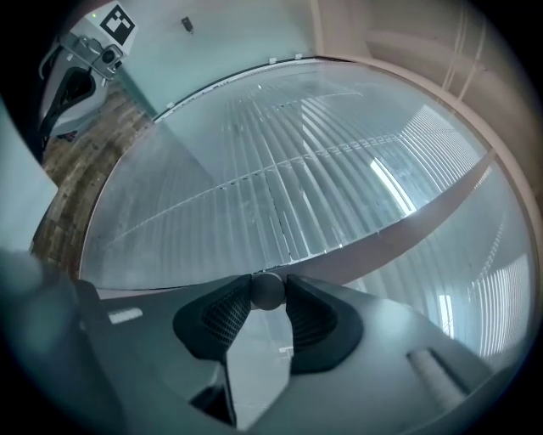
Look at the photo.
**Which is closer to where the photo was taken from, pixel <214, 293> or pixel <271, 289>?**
Pixel <214, 293>.

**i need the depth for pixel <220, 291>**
64 mm.

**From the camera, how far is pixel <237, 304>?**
77 mm.

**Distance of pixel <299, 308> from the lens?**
76 mm.

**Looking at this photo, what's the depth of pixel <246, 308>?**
90 mm.

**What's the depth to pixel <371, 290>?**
96 mm.

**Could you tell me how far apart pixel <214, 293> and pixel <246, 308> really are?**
46 mm.

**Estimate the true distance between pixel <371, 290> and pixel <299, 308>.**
83 mm.

